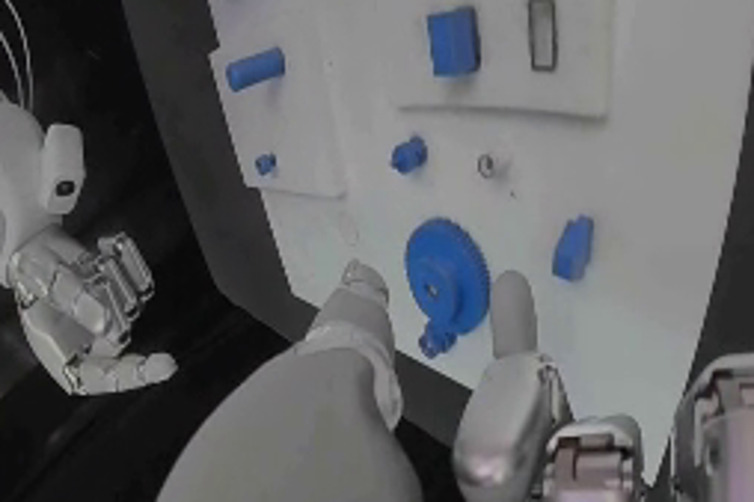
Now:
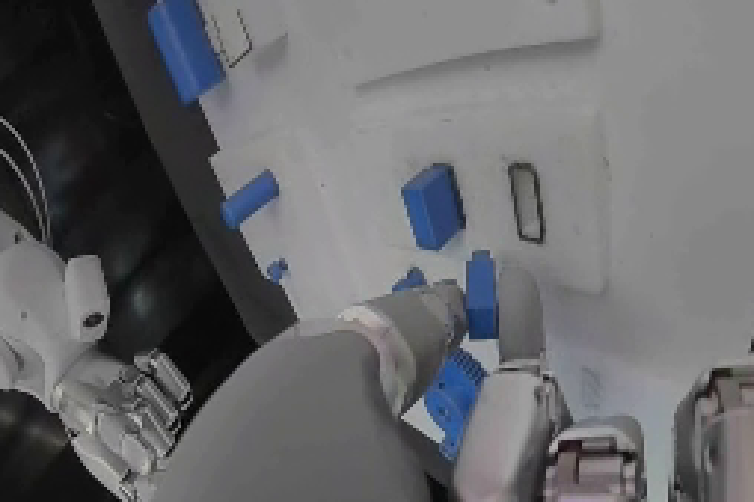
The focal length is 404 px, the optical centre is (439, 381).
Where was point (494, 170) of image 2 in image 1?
[514, 6]
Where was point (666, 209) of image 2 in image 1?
[664, 36]
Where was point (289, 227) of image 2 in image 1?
[287, 112]
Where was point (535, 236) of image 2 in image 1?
[547, 65]
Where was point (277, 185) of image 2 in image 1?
[284, 62]
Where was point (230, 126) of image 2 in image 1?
[239, 16]
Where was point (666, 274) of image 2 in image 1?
[664, 99]
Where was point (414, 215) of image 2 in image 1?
[436, 39]
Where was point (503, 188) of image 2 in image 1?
[521, 22]
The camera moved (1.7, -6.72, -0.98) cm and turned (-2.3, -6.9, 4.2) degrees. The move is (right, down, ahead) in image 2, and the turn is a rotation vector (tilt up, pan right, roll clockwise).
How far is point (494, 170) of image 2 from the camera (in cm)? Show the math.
In image 1: (514, 6)
Lens distortion: too large to triangulate
Estimated depth ≈ 13.3 cm
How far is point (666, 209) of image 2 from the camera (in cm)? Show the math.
In image 1: (664, 36)
Lens distortion: too large to triangulate
Estimated depth ≈ 10.6 cm
